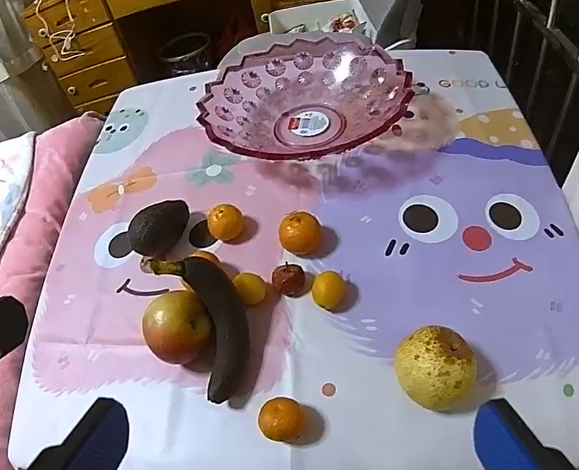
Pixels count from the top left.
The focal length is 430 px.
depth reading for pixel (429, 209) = 462mm
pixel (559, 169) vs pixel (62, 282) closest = Pixel (62, 282)
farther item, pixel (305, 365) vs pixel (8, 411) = Pixel (8, 411)
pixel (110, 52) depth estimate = 1399mm
